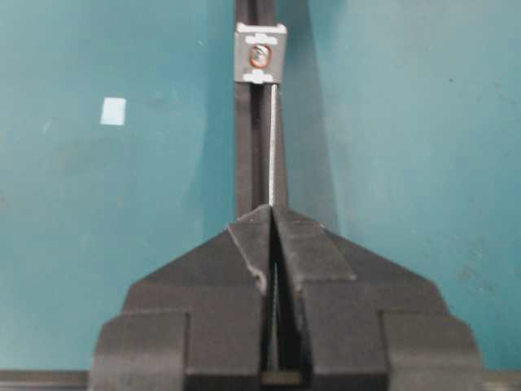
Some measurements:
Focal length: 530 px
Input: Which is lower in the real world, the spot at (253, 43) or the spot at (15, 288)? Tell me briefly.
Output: The spot at (15, 288) is lower.
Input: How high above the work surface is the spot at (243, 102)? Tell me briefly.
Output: Its height is 3.8 centimeters.
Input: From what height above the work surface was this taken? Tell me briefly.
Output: The camera is at 20.1 centimeters.
